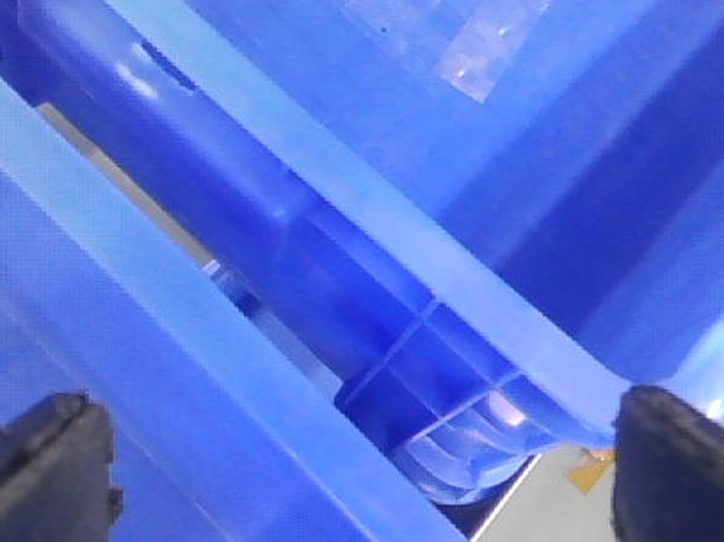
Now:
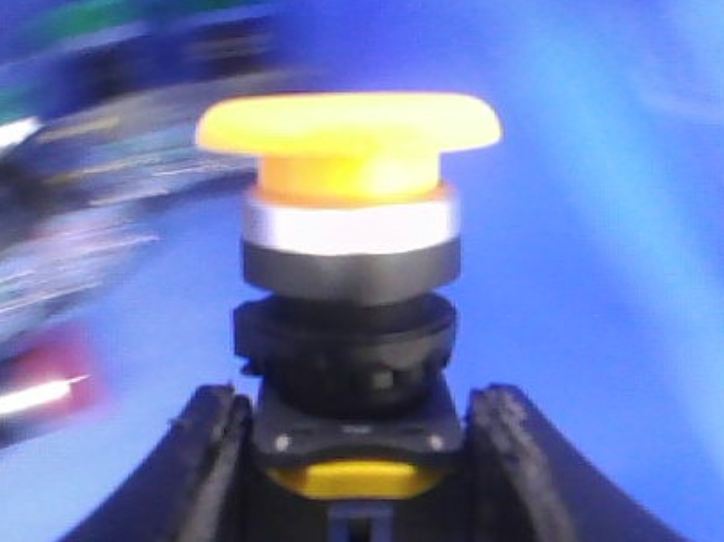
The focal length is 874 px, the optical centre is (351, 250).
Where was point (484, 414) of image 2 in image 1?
moved
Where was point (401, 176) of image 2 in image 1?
out of view
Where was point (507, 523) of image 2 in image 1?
on the gripper
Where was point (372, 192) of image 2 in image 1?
out of view
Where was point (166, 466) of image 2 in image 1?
on the gripper
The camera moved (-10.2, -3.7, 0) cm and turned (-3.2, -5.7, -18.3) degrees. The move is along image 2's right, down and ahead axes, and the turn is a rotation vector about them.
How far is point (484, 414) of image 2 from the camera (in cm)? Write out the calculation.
In image 1: it moved, so can't triangulate
Depth by eye ≈ 11.9 cm
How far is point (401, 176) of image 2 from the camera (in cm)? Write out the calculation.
In image 1: out of view, so can't triangulate
Depth by eye ≈ 11.9 cm
